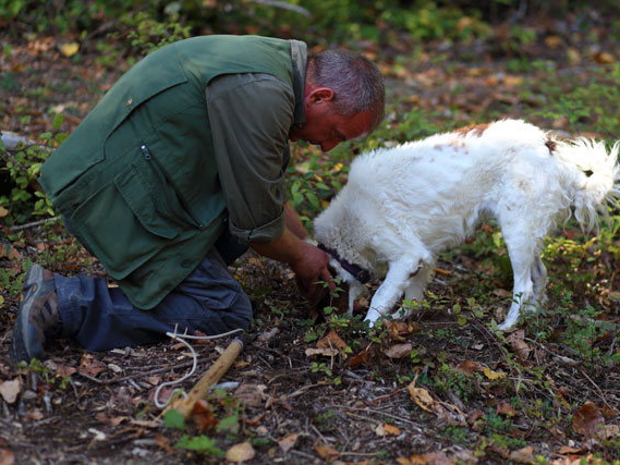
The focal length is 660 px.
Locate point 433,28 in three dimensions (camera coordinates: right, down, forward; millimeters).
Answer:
(2117, -3503, 11250)

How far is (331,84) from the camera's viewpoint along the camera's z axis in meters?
3.60

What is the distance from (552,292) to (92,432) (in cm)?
368

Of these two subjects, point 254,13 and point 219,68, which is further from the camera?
point 254,13

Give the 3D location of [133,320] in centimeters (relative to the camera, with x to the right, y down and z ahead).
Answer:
(-101, 51, 376)

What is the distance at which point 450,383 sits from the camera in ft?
12.0

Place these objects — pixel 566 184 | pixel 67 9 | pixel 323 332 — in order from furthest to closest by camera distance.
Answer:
pixel 67 9
pixel 566 184
pixel 323 332

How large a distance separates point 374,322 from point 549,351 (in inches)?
45.3

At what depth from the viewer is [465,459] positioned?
10.4 ft

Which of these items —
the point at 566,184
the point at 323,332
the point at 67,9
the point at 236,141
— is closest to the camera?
the point at 236,141

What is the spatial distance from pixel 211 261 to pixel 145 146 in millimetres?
838

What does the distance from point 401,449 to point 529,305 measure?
1919 millimetres

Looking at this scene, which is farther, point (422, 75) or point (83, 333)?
point (422, 75)

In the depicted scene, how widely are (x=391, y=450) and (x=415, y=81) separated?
276 inches

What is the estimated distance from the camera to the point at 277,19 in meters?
9.62

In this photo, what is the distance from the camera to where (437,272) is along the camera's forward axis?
561 centimetres

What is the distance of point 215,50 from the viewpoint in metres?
3.54

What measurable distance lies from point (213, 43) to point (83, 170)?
0.99 meters

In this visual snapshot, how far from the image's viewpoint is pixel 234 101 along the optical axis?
133 inches

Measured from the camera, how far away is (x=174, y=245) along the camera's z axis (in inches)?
149

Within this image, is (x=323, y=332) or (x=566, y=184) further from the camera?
(x=566, y=184)

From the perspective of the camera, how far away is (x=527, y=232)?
4.70 metres

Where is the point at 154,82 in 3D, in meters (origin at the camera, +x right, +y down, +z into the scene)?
(-0.84, -0.81, 3.53)
